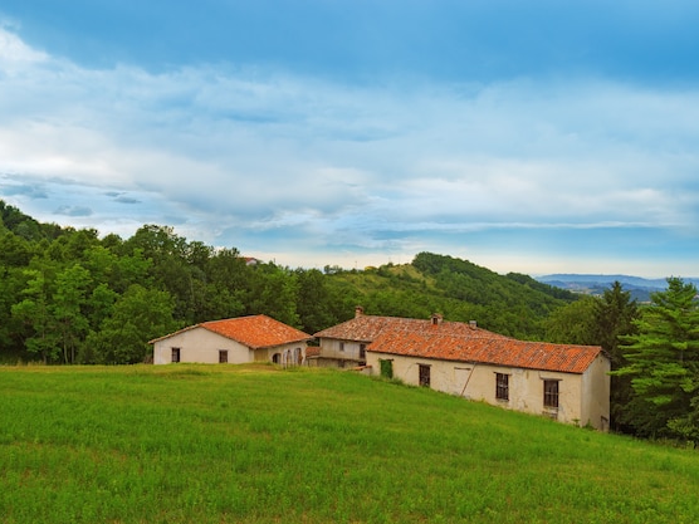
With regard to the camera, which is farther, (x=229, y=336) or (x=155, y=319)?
(x=155, y=319)

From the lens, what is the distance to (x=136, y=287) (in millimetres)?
49244

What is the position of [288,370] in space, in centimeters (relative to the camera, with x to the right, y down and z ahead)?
(-378, 670, 3195)

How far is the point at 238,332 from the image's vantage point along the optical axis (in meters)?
39.5

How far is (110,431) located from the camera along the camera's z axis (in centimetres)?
1316

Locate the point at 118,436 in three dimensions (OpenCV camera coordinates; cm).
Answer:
(-575, 436, 1276)

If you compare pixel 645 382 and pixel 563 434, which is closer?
pixel 563 434

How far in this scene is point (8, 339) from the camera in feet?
164

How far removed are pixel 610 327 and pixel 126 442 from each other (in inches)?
1363

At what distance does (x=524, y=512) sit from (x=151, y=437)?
871 centimetres

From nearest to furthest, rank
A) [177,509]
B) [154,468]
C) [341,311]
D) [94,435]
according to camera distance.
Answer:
1. [177,509]
2. [154,468]
3. [94,435]
4. [341,311]

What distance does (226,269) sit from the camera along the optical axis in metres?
66.0

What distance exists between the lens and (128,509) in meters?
8.55

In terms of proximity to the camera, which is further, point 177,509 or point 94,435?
point 94,435

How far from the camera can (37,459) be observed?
10599 millimetres

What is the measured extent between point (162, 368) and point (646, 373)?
2595 cm

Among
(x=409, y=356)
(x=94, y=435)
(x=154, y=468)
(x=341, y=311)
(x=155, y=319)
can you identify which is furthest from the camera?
(x=341, y=311)

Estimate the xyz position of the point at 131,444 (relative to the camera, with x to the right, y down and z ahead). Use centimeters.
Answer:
(-520, 435, 1223)

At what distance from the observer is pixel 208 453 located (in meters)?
12.0

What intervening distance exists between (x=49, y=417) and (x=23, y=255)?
5469 centimetres

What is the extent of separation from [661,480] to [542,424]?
36.3ft

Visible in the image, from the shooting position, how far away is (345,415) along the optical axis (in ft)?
58.4

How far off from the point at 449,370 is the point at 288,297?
103 ft
